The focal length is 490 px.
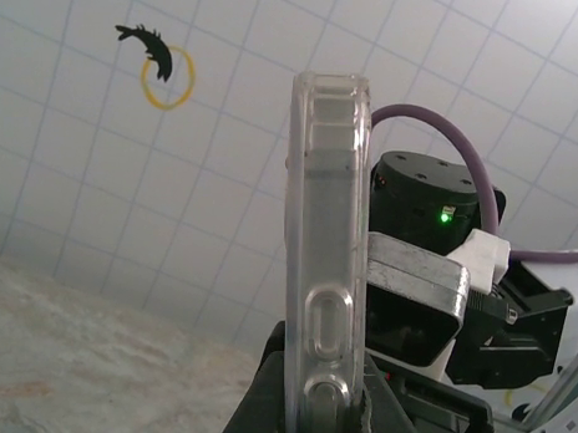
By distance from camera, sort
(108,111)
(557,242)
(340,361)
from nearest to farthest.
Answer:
(340,361), (108,111), (557,242)

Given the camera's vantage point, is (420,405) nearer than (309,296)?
No

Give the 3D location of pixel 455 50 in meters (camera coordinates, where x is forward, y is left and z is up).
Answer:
(0.605, -0.211, 0.211)

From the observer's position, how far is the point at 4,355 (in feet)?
1.69

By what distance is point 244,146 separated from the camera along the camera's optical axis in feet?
2.15

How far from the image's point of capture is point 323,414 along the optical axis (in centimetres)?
7.4

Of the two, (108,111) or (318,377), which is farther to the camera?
(108,111)

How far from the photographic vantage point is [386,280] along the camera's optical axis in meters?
0.16

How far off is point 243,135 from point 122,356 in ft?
1.02

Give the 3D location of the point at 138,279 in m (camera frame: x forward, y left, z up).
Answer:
(0.729, 0.220, -0.092)

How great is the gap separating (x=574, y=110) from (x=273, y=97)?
402 mm

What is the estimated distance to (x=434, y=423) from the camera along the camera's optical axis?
0.19 metres

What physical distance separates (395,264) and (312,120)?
101mm

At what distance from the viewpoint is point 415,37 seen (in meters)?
0.60

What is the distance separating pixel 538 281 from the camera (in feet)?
1.01

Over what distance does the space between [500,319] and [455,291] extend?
2.1cm

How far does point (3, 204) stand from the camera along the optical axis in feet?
2.27
